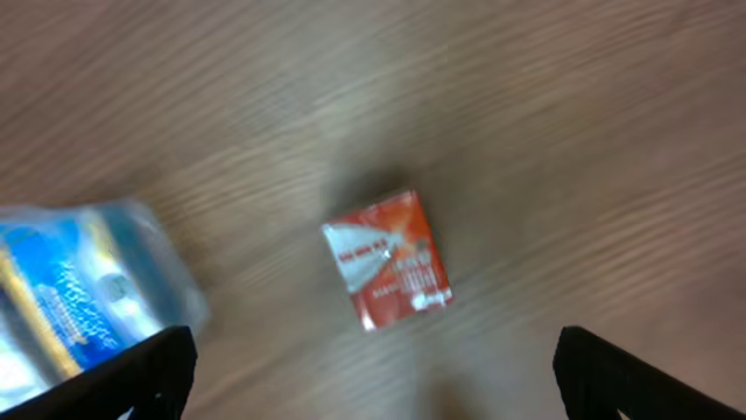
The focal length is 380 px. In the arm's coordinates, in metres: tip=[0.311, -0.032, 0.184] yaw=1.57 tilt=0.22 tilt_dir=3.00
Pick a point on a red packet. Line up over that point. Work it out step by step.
Red packet: at (379, 238)
Where the gripper would land: (363, 206)
Offset right in the picture ≈ 0.011 m
Offset up in the picture ≈ -0.023 m
Picture right, in the arm's axes = (cos(yaw), sin(yaw)) = (cos(1.57), sin(1.57)) = (0.001, 1.000)
Picture up, in the arm's axes = (-sin(yaw), cos(yaw)) = (-1.000, 0.001)
Move = offset right × picture right + offset up × picture up = 0.011 × (0.001, 1.000) + (-0.023) × (-1.000, 0.001) = (0.023, 0.011) m
Target = tip + move = (0.311, -0.032) + (0.023, 0.011) = (0.334, -0.021) m
Distance to move = √(0.023² + 0.011²) = 0.025 m
Already lined up (within 0.02 m)? 0.025 ≥ 0.02, so no
